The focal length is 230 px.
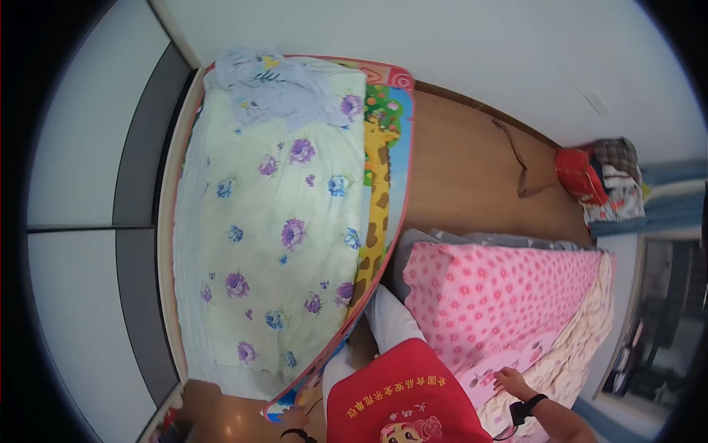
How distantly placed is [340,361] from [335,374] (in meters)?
0.073

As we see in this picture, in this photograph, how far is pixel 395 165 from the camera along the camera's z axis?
1034 millimetres

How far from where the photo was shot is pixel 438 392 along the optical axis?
42.2 centimetres

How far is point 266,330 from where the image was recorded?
919mm

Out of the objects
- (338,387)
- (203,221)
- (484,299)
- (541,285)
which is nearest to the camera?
(338,387)

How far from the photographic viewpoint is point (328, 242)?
0.966 meters

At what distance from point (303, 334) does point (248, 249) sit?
45.9 centimetres

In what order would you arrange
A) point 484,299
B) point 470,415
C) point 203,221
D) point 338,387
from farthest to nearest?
point 203,221, point 484,299, point 338,387, point 470,415

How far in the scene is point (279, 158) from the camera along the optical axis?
3.010 ft

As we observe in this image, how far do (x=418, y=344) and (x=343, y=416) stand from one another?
0.278 meters

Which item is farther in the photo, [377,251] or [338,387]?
[377,251]

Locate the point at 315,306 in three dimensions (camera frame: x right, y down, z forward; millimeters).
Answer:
(-258, 331, 953)

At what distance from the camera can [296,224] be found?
95.4 cm

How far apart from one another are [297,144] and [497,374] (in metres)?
1.155

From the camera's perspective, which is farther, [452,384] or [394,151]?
[394,151]

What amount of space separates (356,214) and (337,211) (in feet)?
0.269

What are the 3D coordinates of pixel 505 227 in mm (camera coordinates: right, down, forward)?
(860, -26, 1309)

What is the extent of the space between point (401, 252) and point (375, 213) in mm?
228

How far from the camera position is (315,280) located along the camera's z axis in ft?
3.172

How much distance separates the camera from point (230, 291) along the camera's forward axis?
87.9 cm

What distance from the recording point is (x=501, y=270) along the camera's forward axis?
63.2 centimetres

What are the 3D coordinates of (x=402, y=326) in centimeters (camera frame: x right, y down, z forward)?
(8.9, 28.7, 64.5)
